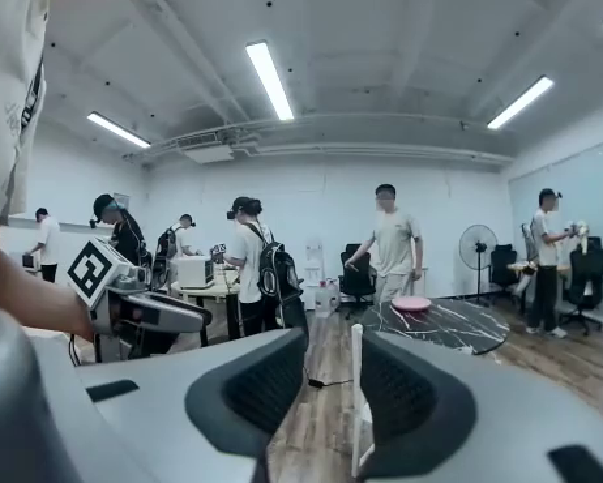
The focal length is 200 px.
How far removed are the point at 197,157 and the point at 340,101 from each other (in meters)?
2.875

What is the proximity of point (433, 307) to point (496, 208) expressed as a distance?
12.247 feet

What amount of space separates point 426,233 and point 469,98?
264.5 cm

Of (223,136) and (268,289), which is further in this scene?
(223,136)

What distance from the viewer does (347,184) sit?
3434 mm

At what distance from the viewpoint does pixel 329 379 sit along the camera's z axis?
1.422 m

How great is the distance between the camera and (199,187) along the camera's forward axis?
3978mm

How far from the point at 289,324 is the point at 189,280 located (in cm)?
97.1

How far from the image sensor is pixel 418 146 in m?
2.655

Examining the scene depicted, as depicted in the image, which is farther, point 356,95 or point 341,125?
point 341,125

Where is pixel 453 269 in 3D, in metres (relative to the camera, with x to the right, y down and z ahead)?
(2.803, 0.543, 3.012)

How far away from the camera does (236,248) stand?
4.331 feet

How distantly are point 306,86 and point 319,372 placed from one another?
3820 millimetres

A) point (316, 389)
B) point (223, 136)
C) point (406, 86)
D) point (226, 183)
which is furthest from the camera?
point (226, 183)

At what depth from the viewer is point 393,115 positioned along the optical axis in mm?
2285

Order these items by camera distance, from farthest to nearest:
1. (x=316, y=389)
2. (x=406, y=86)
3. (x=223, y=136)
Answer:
(x=223, y=136), (x=406, y=86), (x=316, y=389)

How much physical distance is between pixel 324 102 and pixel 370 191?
1.819m

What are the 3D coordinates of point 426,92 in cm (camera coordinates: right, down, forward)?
(203.0, -257.4, 245.0)

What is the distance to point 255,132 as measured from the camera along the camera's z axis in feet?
10.423

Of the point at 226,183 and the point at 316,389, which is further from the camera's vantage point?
the point at 226,183

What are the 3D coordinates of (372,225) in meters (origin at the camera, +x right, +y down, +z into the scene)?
(1.248, -0.289, 3.318)

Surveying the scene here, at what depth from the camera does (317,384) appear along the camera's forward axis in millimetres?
1334

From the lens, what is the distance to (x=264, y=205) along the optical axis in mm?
3683
